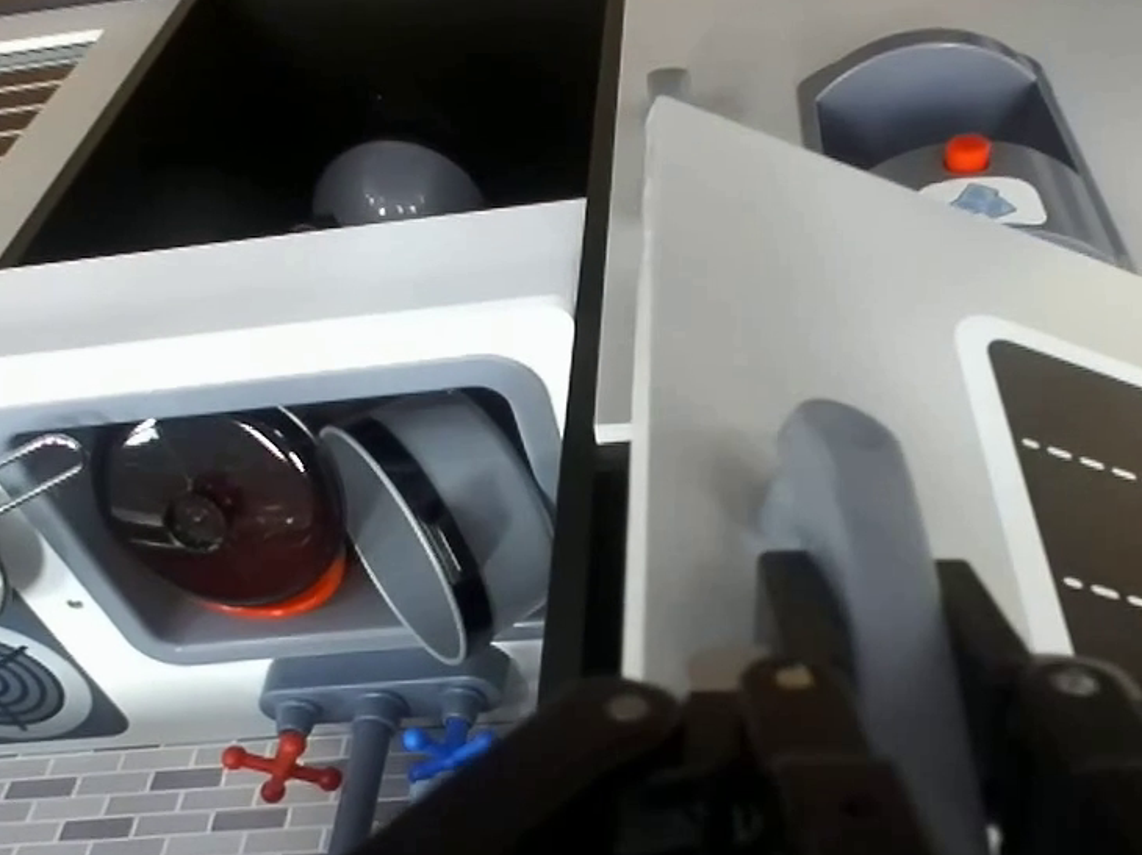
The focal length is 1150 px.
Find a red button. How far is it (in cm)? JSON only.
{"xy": [969, 152], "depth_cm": 42.5}
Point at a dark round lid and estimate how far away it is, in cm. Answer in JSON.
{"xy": [218, 496], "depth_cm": 54.0}
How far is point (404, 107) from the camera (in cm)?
87.8
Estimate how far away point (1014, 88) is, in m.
0.513
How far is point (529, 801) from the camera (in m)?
0.104
